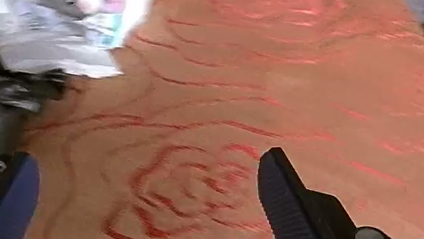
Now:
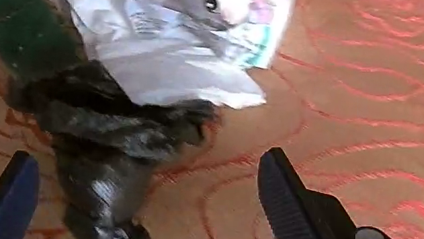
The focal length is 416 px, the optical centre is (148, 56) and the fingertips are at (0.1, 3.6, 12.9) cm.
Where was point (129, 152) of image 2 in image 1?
[0, 100]
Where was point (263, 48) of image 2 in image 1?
[114, 31]
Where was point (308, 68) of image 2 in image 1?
[162, 47]
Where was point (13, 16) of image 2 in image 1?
out of view
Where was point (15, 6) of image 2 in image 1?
out of view
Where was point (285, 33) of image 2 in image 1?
[144, 21]
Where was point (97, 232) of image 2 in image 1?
out of view
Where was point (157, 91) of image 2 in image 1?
[26, 62]
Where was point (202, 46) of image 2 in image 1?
[76, 35]
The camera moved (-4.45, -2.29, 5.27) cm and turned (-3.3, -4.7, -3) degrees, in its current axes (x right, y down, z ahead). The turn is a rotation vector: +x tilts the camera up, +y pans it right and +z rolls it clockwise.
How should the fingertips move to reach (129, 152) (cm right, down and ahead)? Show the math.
In image 1: (0, 100)
Lens distortion: too large to triangulate
Estimated depth ~ 12.5 cm
Right of the camera = (x - centre x) * depth / focal length = (129 - 148) * 12.5 / 416 = -0.6 cm
Down from the camera = (y - centre y) * depth / focal length = (152 - 56) * 12.5 / 416 = 2.9 cm
Offset = (right, down, depth) - fingertips = (-0.6, 2.9, 12.5) - (0.1, 3.6, 12.9) = (-0.7, -0.7, -0.4) cm
Between the fingers? yes
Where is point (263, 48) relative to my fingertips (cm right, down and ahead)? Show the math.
In image 1: (114, 31)
Lens distortion: small
Corrected for the turn = (114, 31) rotated by (3.3, 4.7, 3) degrees = (150, 6)
Disparity in x = 150 - 263 = -113 px
Pixels from centre = 150 - 148 = 2 px
Depth = (focal length * move right - pixels from centre * move ahead) / disparity = (416 * (-4.45) - 2 * 5.27) / (-113) = (-1851.2 - 10.54) / (-113) = -1861.74 / (-113) = 16.5 cm
Right of the camera = (x - centre x) * depth / focal length = (263 - 148) * 16.5 / 416 = 4.6 cm
Down from the camera = (y - centre y) * depth / focal length = (48 - 56) * 16.5 / 416 = -0.3 cm
Offset = (right, down, depth) - fingertips = (4.6, -0.3, 16.5) - (0.1, 3.6, 12.9) = (4.5, -3.9, 3.6) cm
Between the fingers? no
